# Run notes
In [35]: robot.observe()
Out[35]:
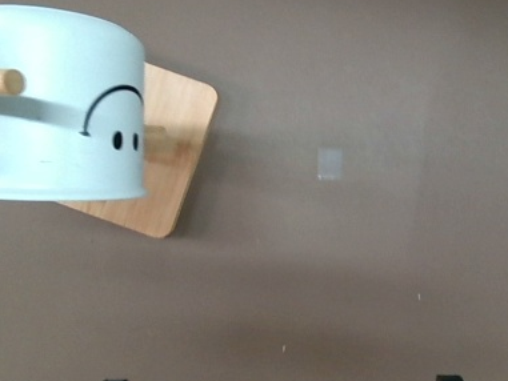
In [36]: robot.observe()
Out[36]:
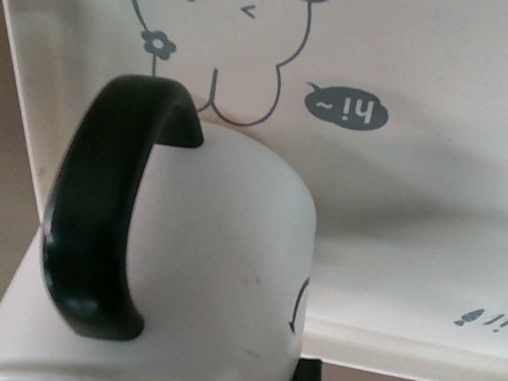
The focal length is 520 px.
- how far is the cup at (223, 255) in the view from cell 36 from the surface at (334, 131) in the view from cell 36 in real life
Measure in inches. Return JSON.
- {"result_in": 2.4}
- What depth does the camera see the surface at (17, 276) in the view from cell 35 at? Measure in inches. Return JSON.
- {"result_in": 21.9}
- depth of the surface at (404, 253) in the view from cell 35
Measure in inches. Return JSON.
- {"result_in": 19.9}
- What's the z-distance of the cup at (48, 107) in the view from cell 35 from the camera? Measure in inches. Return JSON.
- {"result_in": 9.7}
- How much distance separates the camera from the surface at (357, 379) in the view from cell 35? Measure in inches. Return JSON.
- {"result_in": 20.2}
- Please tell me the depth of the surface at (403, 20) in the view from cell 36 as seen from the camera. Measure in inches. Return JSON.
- {"result_in": 5.7}
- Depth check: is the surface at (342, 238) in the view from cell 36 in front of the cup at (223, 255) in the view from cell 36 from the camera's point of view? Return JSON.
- {"result": false}
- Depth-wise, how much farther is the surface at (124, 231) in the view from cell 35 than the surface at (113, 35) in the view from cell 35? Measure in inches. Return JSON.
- {"result_in": 10.9}
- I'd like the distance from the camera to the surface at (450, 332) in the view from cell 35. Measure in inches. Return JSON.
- {"result_in": 19.7}
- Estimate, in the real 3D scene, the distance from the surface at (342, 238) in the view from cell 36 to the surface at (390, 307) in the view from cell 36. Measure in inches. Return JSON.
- {"result_in": 2.0}
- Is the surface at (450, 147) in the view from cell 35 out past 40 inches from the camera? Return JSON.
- {"result": false}
